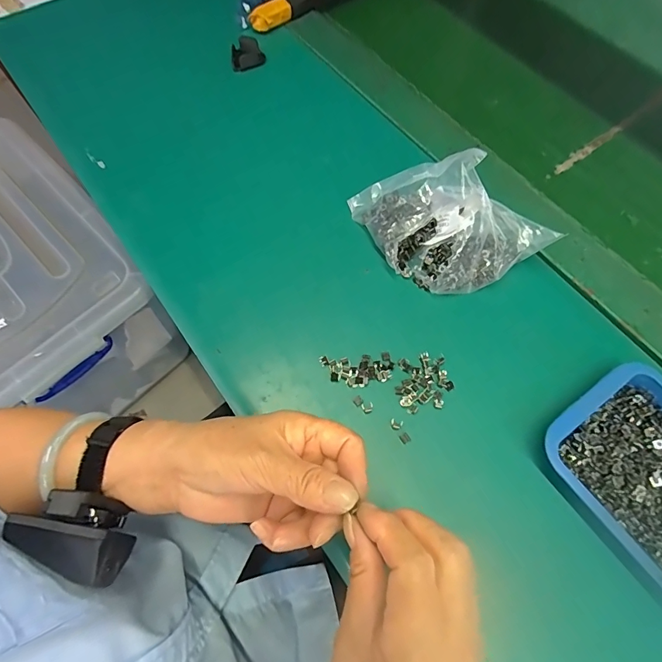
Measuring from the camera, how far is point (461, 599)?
179mm

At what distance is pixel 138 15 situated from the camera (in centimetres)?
61.7

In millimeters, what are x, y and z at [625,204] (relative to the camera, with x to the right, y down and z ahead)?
(294, -126, 412)

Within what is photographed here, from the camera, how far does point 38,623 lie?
0.662 feet

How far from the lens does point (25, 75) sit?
624 millimetres

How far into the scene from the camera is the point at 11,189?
85.1cm

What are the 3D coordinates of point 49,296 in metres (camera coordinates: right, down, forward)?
(-0.523, -0.064, 0.765)

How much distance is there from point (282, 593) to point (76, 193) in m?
0.839

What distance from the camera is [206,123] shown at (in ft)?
2.452

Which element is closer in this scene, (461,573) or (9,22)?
(461,573)

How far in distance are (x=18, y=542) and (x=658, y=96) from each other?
737 mm

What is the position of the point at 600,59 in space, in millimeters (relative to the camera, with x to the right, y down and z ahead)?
(493, -496, 752)

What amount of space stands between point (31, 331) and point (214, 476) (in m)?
0.707

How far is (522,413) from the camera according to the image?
1.117ft

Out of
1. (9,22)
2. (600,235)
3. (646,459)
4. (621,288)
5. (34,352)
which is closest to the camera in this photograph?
(646,459)

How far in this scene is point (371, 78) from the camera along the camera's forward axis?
47.7cm

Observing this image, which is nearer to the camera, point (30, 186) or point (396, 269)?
point (396, 269)

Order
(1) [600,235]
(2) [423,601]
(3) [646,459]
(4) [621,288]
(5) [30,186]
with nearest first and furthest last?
(2) [423,601], (3) [646,459], (4) [621,288], (1) [600,235], (5) [30,186]

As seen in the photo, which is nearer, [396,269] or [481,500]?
[481,500]

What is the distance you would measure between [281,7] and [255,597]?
645 mm

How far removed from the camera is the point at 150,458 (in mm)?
246

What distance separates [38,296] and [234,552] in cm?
66.4

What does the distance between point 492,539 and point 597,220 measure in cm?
32.1
